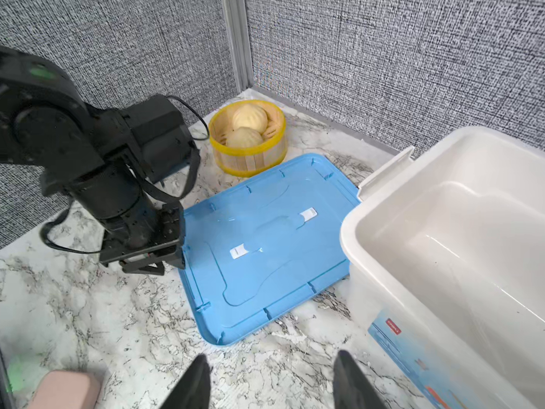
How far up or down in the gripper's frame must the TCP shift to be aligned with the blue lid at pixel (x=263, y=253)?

down by 5.8 inches

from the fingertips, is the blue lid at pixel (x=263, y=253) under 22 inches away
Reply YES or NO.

YES

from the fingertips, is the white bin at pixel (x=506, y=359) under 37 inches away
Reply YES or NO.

YES

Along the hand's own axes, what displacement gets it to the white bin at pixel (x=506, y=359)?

right by 11.5 inches; down by 7.5 inches; forward by 5.6 inches

